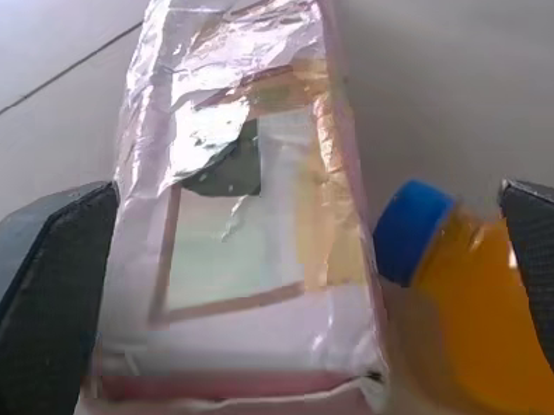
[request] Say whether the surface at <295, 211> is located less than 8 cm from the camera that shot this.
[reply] nope
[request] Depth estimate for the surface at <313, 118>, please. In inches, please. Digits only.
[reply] 5
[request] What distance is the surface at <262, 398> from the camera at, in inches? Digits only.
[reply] 3
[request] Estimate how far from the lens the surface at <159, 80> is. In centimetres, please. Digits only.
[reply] 13
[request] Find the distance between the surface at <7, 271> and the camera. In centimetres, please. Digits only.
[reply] 7
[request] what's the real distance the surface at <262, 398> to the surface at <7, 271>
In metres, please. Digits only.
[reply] 0.04
